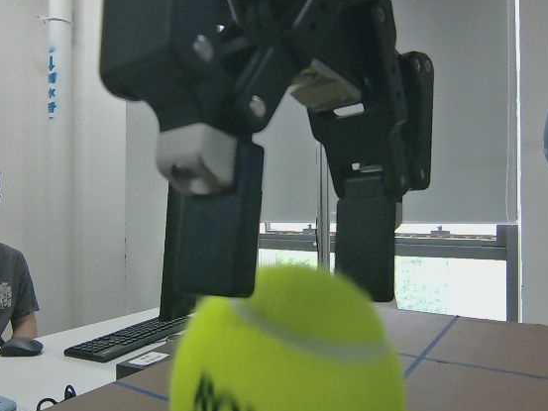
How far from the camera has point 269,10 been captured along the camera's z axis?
11.6 centimetres

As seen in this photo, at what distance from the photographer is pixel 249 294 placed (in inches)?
5.02

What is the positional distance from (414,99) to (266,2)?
0.305 ft

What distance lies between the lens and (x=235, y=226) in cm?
12.2

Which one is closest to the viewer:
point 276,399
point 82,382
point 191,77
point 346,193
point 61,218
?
point 191,77

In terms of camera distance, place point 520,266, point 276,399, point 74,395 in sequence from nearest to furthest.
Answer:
point 276,399, point 74,395, point 520,266

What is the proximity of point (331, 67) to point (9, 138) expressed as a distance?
265.9cm

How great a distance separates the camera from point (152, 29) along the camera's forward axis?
94 mm

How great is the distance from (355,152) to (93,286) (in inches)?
97.80

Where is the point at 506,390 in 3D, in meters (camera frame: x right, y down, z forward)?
(0.366, 0.291, 0.725)

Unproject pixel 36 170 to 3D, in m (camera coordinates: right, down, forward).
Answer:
(-1.301, -0.190, 2.498)

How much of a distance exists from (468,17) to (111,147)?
1981 mm

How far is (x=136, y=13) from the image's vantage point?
96 mm

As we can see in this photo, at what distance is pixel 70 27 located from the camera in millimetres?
2483

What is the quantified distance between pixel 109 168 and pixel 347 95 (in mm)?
2393

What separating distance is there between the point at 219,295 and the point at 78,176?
2.593m

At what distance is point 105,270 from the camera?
2.395 meters

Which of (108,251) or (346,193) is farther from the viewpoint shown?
(108,251)

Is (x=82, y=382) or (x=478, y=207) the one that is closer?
(x=82, y=382)

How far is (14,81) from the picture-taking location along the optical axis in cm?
241.0

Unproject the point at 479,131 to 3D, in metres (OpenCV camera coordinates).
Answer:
(1.061, -0.385, 2.396)

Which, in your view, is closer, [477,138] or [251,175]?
[251,175]

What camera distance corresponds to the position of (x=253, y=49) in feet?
0.369
